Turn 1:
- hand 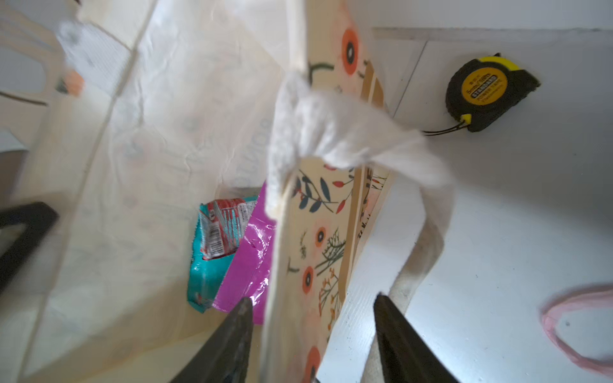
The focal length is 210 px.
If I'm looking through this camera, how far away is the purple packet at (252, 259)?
about 21.1 cm

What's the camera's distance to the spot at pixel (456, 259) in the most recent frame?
about 25.3 cm

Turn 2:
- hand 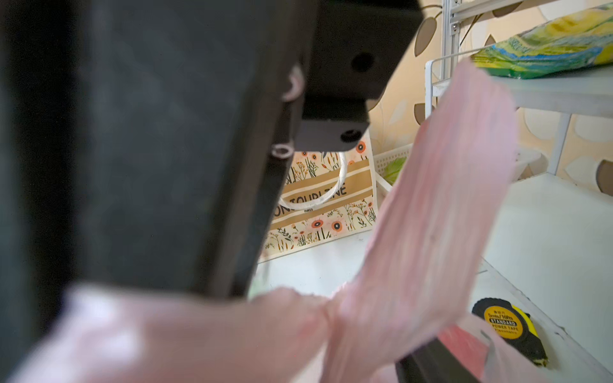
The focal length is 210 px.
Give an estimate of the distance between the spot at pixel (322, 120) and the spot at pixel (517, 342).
about 39.7 cm

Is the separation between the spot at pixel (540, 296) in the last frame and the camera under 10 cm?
no

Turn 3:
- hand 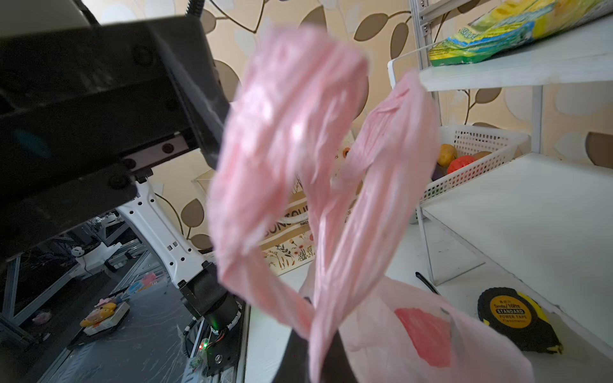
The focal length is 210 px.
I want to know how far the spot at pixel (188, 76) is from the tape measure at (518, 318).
about 41.7 cm

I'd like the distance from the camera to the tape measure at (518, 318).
about 27.7 cm

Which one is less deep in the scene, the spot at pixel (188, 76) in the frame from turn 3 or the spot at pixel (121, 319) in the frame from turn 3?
the spot at pixel (188, 76) in the frame from turn 3

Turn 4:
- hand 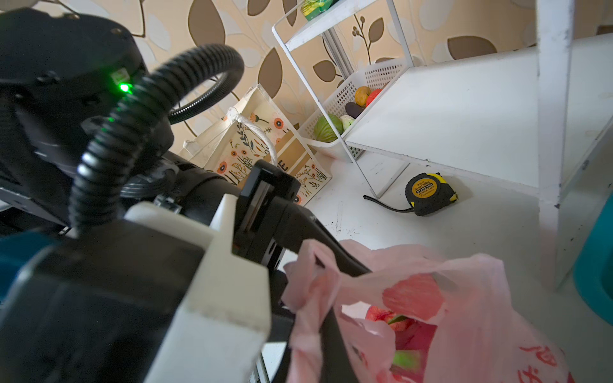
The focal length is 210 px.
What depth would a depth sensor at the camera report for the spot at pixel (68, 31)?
about 9.3 cm

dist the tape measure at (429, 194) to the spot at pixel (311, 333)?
about 36.6 cm

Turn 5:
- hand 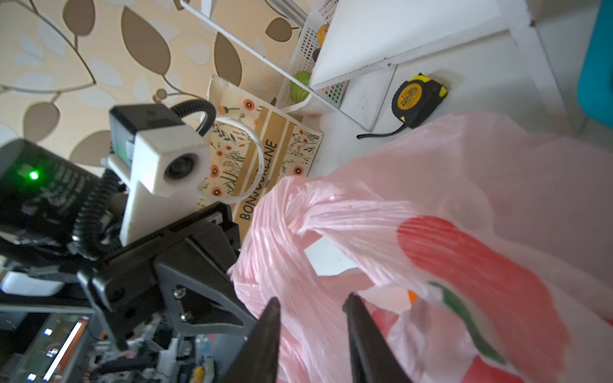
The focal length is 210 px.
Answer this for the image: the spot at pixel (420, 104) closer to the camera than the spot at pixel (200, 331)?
no

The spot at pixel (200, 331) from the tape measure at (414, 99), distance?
about 37.6 cm

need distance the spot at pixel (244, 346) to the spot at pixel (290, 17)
about 91.3 cm

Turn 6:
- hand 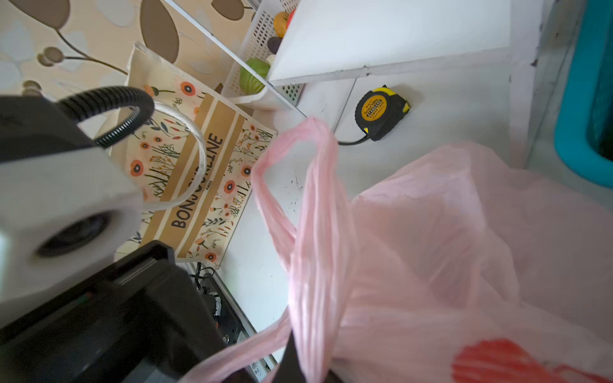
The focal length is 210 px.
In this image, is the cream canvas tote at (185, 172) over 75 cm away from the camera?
no

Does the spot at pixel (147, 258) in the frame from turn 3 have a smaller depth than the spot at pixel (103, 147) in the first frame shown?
no

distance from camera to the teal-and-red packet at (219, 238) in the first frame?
about 24.6 cm

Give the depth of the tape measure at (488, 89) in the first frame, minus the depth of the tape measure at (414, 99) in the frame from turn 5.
-9.8 cm

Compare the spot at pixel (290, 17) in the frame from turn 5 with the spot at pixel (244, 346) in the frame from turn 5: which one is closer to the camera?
the spot at pixel (244, 346) in the frame from turn 5

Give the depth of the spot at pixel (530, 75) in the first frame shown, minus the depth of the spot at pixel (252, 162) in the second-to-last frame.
-32.2 cm

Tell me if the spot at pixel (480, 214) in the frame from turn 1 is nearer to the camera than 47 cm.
yes

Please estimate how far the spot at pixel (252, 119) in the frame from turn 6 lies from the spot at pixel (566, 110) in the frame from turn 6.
about 51.6 cm

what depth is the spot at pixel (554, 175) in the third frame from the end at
about 14.7 cm

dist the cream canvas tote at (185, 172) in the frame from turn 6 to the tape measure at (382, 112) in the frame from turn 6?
about 40.7 cm

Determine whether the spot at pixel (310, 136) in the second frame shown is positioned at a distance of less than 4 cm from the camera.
no

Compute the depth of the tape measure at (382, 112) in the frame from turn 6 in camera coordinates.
about 32.5 cm

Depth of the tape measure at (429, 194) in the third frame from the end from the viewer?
about 37.4 cm

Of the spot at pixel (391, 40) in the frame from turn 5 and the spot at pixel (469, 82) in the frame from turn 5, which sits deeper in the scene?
the spot at pixel (469, 82) in the frame from turn 5

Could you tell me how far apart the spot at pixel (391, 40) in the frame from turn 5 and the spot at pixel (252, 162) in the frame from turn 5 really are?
about 41.5 cm

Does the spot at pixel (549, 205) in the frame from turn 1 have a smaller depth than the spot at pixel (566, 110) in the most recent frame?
no

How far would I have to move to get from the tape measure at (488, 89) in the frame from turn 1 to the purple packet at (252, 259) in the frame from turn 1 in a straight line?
about 30.7 cm

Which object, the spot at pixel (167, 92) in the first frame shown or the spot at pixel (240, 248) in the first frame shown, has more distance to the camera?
the spot at pixel (240, 248) in the first frame shown

